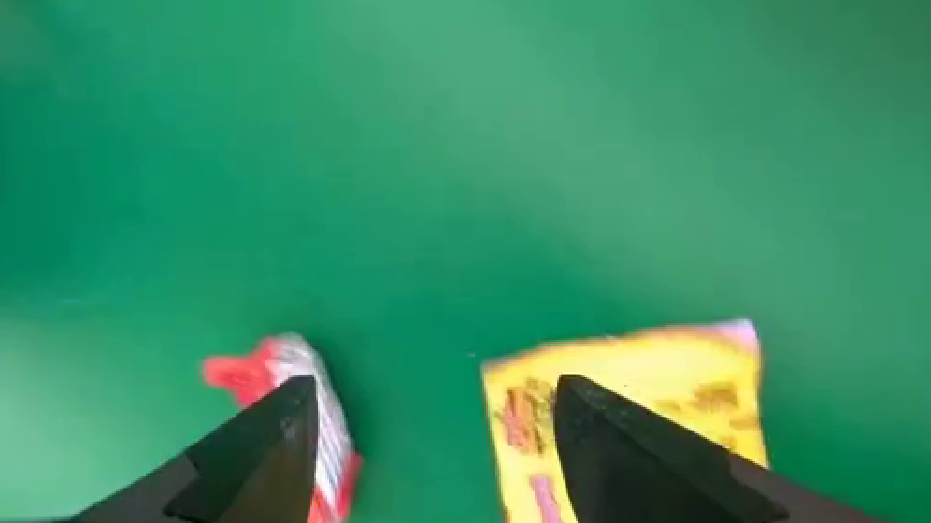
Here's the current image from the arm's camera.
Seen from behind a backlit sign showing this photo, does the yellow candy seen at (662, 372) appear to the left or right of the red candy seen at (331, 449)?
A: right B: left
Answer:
B
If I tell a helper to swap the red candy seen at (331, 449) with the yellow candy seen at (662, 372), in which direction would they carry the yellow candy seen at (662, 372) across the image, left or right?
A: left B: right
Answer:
A
